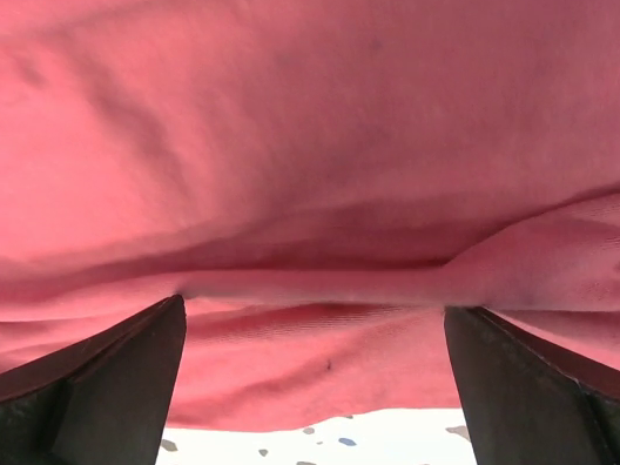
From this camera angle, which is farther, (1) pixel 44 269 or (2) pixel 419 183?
(1) pixel 44 269

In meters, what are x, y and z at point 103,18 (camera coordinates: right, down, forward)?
(-0.053, -0.055, 0.121)

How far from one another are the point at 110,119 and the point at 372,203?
8.2 cm

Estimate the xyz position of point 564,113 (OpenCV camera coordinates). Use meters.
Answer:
(0.063, -0.029, 0.113)

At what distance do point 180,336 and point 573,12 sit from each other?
0.13 metres

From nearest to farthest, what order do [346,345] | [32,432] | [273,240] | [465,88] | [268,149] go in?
[32,432] → [465,88] → [268,149] → [273,240] → [346,345]

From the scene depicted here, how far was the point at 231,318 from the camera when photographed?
0.18 m

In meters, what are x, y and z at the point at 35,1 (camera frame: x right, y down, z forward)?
(-0.069, -0.058, 0.119)

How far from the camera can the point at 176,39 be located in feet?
0.40

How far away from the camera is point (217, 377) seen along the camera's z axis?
0.21 meters

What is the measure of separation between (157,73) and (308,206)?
0.06 meters

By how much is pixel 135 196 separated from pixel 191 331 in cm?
6.2

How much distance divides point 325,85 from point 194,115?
0.130 ft

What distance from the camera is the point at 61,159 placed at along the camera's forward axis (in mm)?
152

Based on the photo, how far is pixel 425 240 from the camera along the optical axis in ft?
0.47

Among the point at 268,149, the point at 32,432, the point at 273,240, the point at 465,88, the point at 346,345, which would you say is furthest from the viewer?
the point at 346,345

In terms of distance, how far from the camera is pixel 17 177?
0.16 m

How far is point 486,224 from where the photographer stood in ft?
0.45

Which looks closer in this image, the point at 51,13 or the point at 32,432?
the point at 32,432

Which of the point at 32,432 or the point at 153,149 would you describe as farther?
the point at 153,149

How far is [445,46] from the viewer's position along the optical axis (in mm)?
110

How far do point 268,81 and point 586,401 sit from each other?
3.98 inches

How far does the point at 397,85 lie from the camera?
0.12 meters
